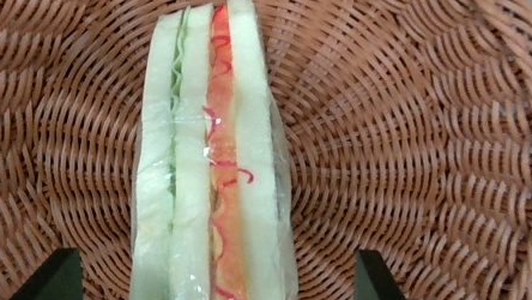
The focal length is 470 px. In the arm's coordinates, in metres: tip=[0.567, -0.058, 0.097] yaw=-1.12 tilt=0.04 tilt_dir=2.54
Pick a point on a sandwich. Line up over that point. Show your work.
Sandwich: at (210, 198)
Spot straight below the gripper: (221, 257)
Gap right in the picture ~ -0.003 m
Gap up in the picture ~ 0.024 m
Picture right, in the arm's axes = (cos(yaw), sin(yaw)) = (cos(-1.12), sin(-1.12)) = (0.436, -0.900)
Picture up, in the arm's axes = (-sin(yaw), cos(yaw)) = (0.900, 0.436)
Move = gap right * picture right + gap up * picture up = -0.003 * (0.436, -0.900) + 0.024 * (0.900, 0.436) = (0.020, 0.013) m
Goal = tip + move = (0.567, -0.058) + (0.020, 0.013) = (0.587, -0.045) m
Length of the move = sqrt(0.020**2 + 0.013**2) = 0.024 m
Already lined up (within 0.02 m)? 0.024 >= 0.02, so no
